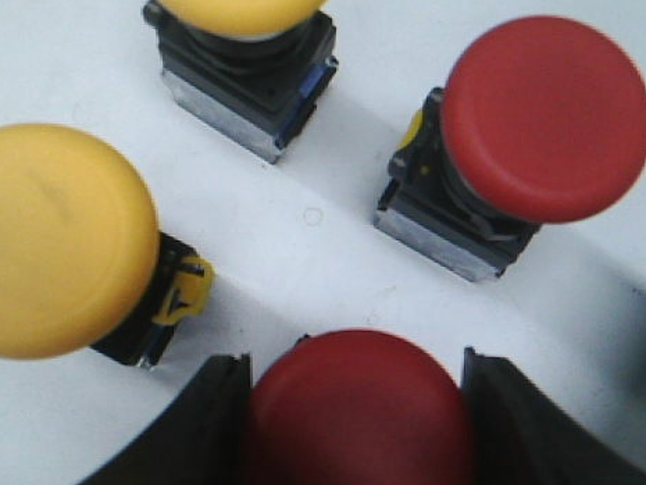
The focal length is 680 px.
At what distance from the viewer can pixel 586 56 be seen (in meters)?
0.12

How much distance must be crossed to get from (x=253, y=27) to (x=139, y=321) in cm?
6.6

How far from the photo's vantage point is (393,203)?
0.17 metres

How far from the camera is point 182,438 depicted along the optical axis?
3.56 inches

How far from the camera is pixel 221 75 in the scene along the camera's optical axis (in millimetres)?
157

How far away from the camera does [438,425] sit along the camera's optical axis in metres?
0.11

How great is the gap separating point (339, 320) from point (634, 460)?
0.09 meters

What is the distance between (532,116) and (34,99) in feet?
0.45

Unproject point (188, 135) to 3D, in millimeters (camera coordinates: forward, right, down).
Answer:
(194, -38, -30)

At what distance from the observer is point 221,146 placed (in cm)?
19.4

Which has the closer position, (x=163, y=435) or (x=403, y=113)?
(x=163, y=435)

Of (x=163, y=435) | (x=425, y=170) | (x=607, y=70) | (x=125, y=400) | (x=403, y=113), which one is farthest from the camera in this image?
(x=403, y=113)

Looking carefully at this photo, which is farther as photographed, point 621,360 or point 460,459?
point 621,360

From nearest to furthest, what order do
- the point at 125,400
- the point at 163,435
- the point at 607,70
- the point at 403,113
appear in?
the point at 163,435
the point at 607,70
the point at 125,400
the point at 403,113

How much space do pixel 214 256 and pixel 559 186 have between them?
101 millimetres

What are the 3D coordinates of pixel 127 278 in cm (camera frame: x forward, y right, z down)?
(11.1, -3.1, 0.6)

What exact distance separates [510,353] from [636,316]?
0.127 feet

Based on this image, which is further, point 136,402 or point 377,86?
point 377,86

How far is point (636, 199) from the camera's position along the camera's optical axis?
7.84 inches

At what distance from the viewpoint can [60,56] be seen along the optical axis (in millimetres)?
195

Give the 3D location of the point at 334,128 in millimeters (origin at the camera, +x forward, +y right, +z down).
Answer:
(197, 3, -33)

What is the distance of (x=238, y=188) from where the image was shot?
0.19m

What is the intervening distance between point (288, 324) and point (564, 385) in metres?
0.08
